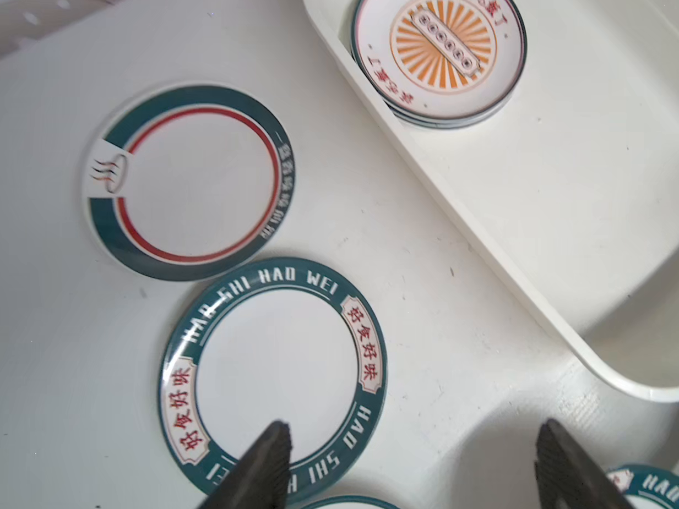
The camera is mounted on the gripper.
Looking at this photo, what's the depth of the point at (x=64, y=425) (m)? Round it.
Approx. 0.35 meters.
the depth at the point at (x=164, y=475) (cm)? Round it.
Approx. 34 centimeters.
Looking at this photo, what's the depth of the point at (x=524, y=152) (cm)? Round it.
Approx. 35 centimeters.
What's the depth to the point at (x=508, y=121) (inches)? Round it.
Approx. 14 inches.
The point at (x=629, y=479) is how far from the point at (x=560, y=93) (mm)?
Approx. 336 millimeters.
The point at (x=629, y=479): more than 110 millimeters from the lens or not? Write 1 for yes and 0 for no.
1
